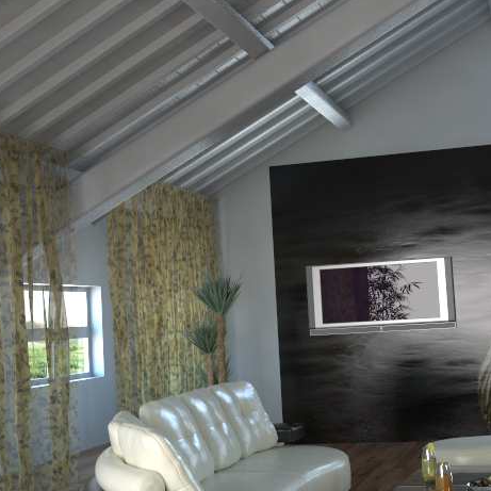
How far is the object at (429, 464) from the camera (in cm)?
469.0
